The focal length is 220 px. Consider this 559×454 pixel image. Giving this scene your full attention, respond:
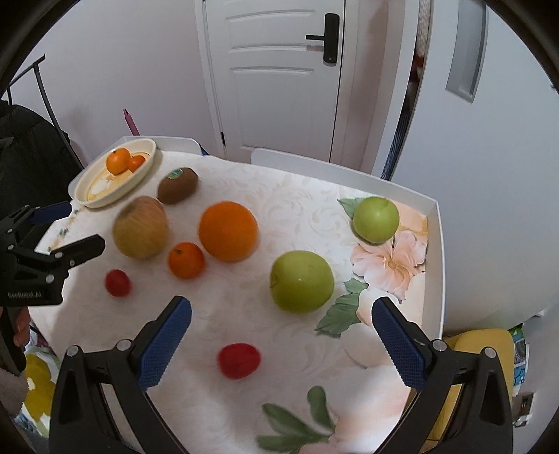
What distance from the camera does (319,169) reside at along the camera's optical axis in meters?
0.268

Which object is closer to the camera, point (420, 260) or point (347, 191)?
point (420, 260)

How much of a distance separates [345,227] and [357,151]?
99.3cm

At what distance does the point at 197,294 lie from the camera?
19.5cm

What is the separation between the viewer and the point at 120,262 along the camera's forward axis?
214 millimetres

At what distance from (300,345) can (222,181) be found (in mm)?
238

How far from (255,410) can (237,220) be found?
16.8 cm

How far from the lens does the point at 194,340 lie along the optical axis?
16.7 centimetres

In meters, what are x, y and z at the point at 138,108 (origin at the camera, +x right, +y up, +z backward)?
(-0.662, 0.607, -0.699)

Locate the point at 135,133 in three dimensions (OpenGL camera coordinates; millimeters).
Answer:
(-447, 325, -492)

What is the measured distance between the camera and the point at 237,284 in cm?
20.2

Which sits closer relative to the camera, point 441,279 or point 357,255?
point 441,279

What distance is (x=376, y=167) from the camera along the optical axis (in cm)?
30.6

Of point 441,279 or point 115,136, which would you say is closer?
point 441,279

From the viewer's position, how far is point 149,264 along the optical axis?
21.4 cm

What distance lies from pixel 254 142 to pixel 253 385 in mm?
1366

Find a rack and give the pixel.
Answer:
(45, 96)

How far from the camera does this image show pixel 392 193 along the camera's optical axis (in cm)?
24.4
